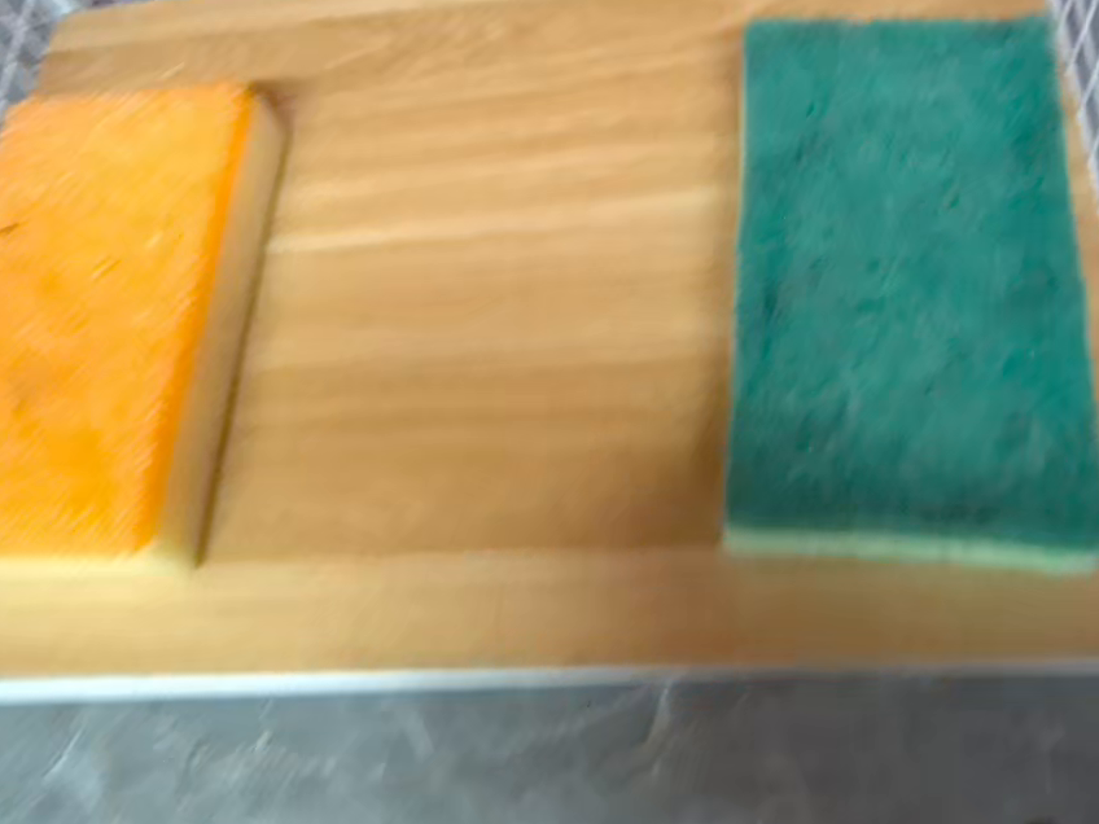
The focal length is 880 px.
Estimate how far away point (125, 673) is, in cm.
19.0
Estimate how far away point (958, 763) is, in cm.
17.4
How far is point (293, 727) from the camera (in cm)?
19.6
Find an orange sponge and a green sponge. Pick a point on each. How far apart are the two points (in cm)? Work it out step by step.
Orange sponge: at (61, 334), depth ≈ 20.2 cm
Green sponge: at (913, 279), depth ≈ 17.6 cm
Difference across the image ≈ 18.8 cm
Depth difference = 20.2 - 17.6 = 2.6 cm
Distance = √(difference across the image² + depth difference²) = √(18.8² + 2.6²) = 19.0 cm
